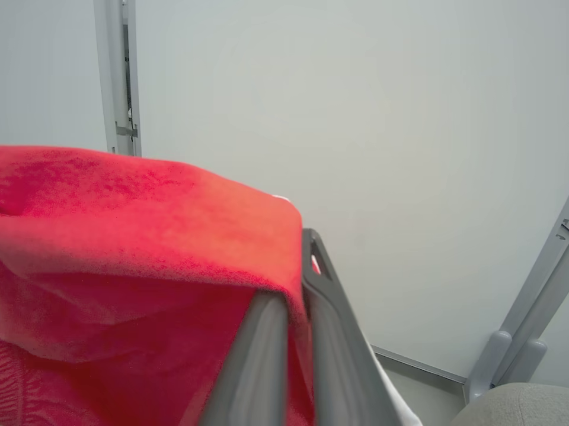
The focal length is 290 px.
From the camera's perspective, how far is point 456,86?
0.543 metres

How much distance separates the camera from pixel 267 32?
631mm

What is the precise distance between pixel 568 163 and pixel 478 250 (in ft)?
0.722

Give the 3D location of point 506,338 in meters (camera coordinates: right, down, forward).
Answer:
(0.497, 0.281, 0.614)

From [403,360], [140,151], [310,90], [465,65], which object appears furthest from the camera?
[140,151]

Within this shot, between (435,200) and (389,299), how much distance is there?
0.868ft

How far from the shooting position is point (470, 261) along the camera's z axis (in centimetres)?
61.4

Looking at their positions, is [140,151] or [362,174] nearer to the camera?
[362,174]

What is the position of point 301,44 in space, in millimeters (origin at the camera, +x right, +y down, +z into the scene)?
(34, -342, 614)

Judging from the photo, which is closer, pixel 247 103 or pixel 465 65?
pixel 465 65

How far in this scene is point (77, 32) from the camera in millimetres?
615

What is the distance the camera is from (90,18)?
64.2cm

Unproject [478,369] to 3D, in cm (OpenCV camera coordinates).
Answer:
(46.8, 37.8, 65.9)

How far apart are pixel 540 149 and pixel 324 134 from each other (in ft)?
1.334

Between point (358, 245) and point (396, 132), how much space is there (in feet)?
0.877

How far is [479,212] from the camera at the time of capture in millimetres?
585

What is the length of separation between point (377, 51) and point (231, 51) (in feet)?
1.037

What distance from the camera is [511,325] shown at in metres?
0.615

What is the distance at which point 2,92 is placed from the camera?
0.512 metres

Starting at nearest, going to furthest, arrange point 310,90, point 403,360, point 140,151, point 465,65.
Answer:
point 465,65 < point 310,90 < point 403,360 < point 140,151

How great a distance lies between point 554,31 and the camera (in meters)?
0.464

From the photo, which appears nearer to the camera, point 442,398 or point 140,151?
point 442,398

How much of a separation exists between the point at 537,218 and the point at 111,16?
1014mm
